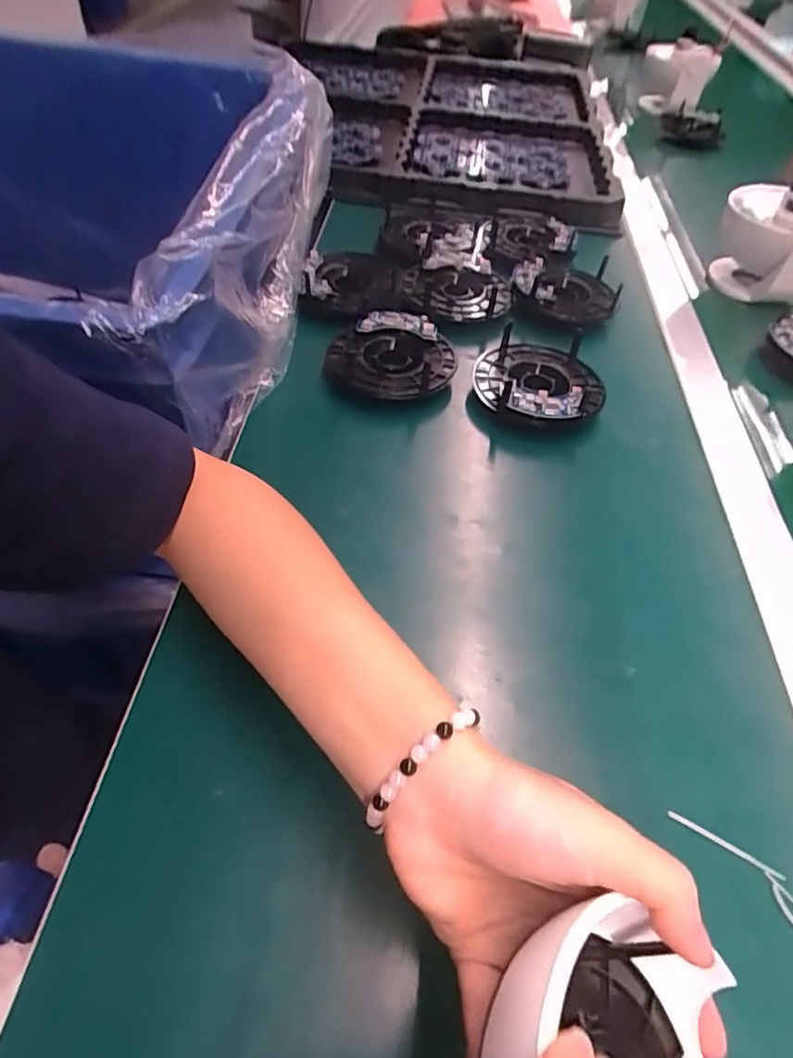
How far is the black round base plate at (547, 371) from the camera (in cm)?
45.5
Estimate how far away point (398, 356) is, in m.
0.45
